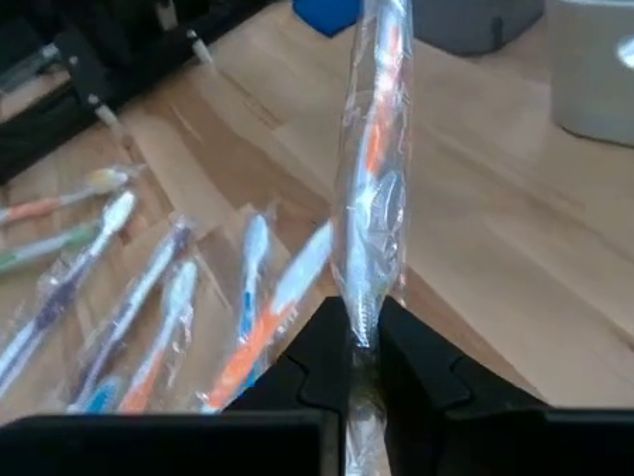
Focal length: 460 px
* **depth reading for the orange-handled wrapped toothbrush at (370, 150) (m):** 0.125
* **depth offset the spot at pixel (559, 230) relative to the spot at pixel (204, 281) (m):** -0.054
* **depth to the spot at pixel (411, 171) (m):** 0.270
